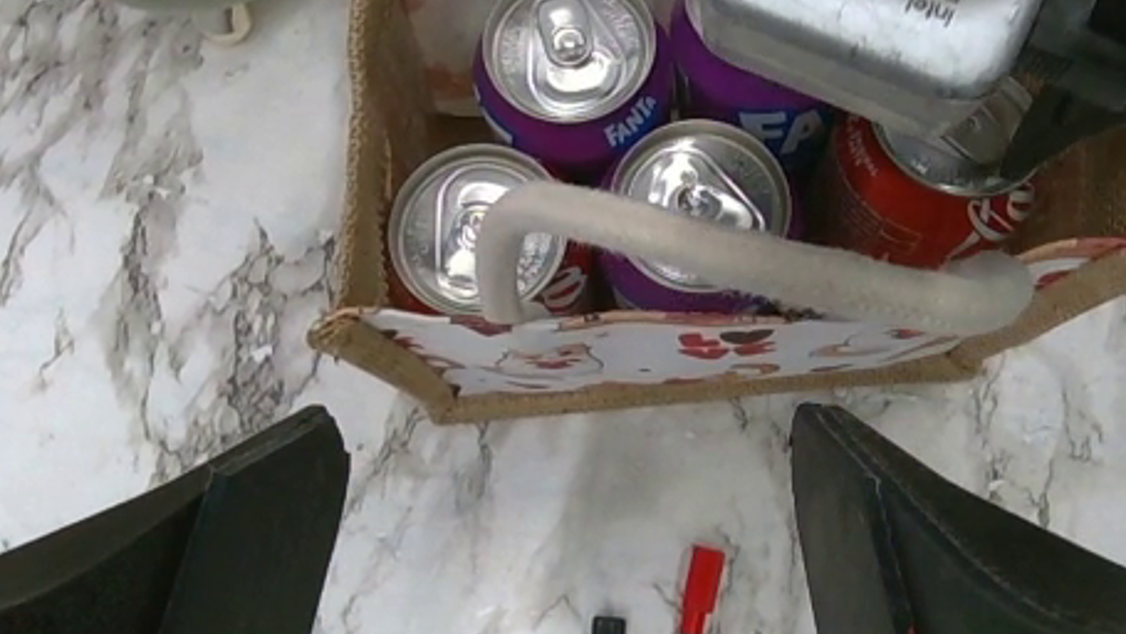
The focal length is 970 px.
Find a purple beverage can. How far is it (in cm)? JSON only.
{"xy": [572, 70], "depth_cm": 30.0}
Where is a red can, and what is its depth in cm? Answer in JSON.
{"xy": [904, 201], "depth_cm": 28.0}
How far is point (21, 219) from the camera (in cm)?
41.7
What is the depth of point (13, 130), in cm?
42.7
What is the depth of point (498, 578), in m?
0.377
